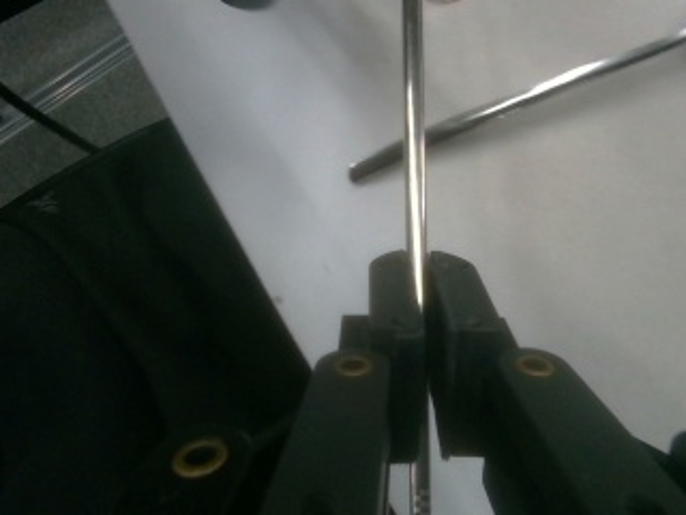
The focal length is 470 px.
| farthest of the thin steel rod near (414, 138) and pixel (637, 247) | pixel (637, 247) |
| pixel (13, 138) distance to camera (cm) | 114.4 |
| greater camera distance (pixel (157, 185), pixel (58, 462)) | pixel (157, 185) |
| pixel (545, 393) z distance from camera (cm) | 6.0 |
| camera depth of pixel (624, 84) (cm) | 16.1 |
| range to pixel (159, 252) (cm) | 26.4 |
